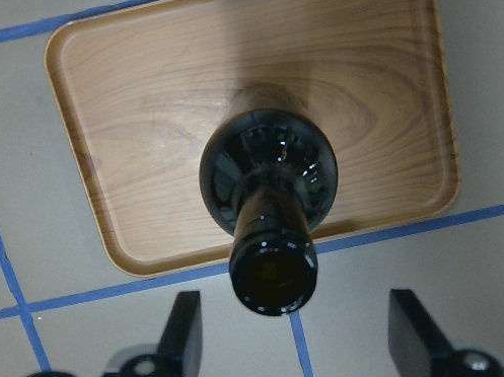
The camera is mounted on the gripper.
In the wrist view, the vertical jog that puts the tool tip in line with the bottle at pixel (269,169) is 4 cm up.
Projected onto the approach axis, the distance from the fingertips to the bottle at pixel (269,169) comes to 7 cm.
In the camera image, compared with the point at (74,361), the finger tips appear higher.
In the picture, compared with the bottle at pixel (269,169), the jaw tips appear lower.
